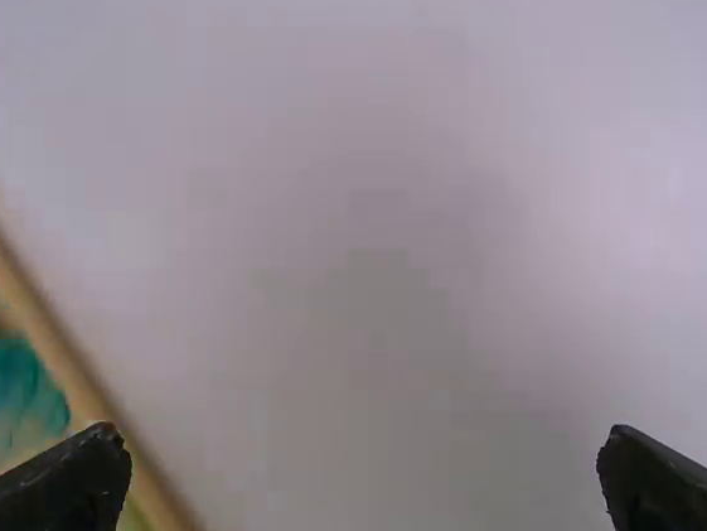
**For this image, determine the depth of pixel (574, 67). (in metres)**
0.132

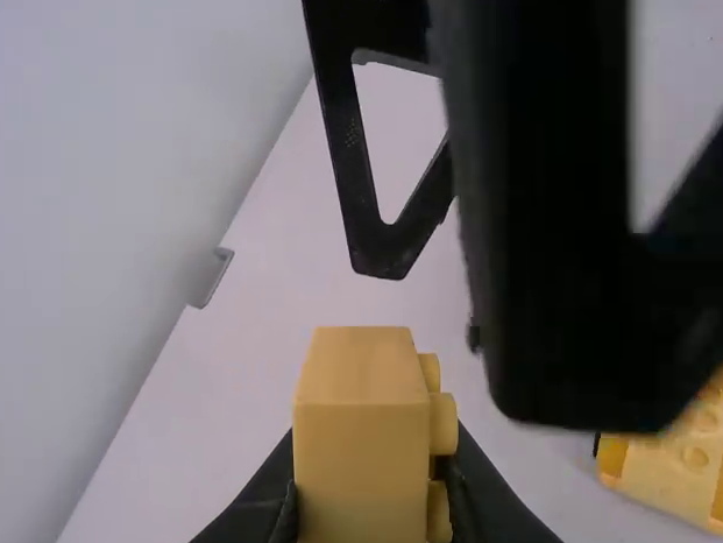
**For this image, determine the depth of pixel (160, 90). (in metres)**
0.426

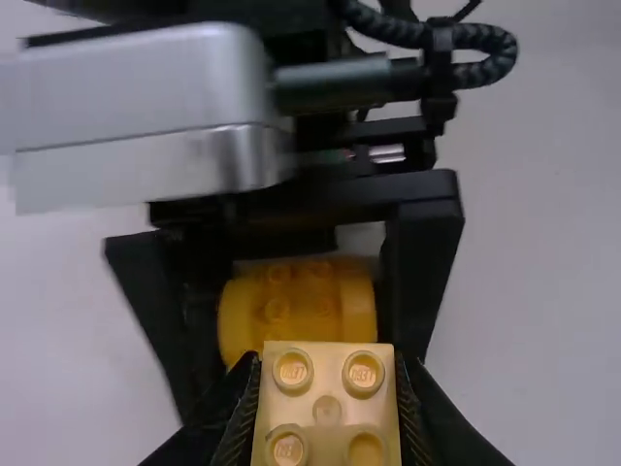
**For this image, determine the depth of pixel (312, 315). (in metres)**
0.125

